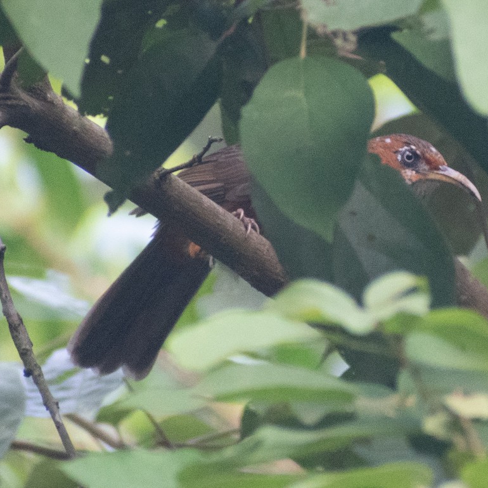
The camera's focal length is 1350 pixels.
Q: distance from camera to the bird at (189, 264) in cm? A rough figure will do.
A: 75 centimeters
